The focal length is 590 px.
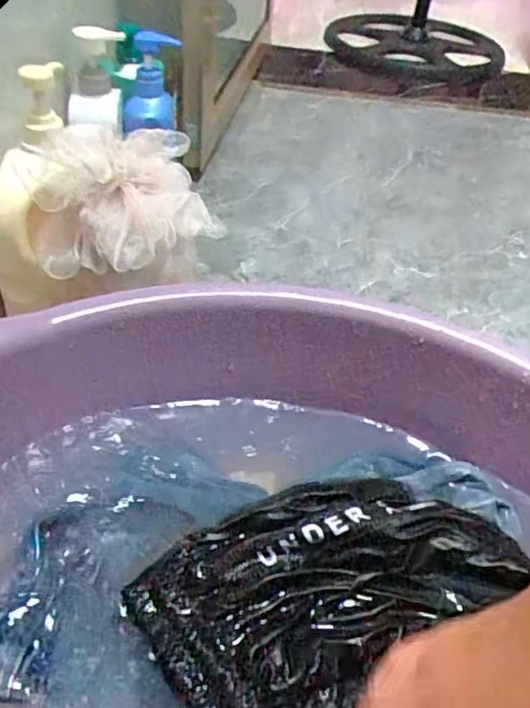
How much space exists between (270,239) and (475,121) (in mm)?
755

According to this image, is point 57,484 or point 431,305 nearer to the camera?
point 57,484

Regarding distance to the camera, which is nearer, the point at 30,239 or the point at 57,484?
the point at 57,484

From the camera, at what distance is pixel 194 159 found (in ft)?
3.140

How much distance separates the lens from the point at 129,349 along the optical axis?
17.71 inches

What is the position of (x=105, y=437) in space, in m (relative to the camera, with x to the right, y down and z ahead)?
(-0.118, 0.062, 0.437)

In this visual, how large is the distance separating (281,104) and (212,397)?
99.7 cm

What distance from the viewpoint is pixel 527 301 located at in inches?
32.68

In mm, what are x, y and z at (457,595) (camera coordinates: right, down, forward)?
(118, 147, 366)

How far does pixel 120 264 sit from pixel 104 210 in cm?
5.7

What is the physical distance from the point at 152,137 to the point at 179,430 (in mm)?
288

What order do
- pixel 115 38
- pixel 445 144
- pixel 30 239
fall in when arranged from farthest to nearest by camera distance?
pixel 445 144
pixel 115 38
pixel 30 239

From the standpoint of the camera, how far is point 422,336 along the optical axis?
438mm

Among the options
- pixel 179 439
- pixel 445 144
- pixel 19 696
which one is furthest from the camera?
pixel 445 144

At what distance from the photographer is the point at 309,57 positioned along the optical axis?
1.589 meters

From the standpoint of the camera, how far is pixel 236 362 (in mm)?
469

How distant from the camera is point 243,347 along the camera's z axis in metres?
0.463

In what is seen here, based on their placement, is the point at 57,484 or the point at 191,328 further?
the point at 191,328

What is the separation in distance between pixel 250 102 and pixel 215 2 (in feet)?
3.454

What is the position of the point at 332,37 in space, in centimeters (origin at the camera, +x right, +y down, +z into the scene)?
(18.5, -86.7, 162.3)

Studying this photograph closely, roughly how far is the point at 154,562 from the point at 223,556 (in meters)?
0.046

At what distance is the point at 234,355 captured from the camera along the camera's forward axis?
0.466m

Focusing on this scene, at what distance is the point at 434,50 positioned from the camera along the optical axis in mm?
1714
